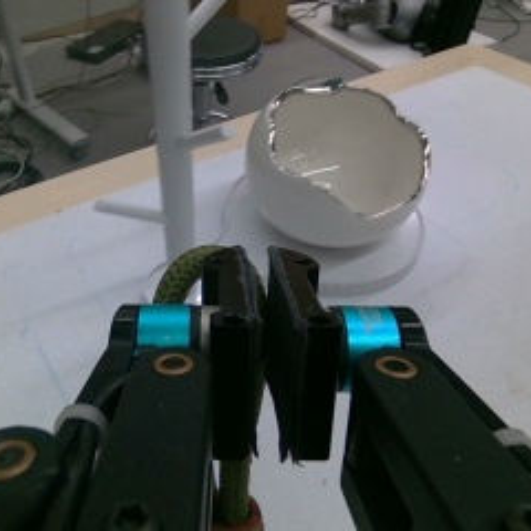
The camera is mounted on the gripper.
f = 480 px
Q1. is the white egg-shaped bowl at <339, 155> thinner than 0.23 metres across
A1. Yes

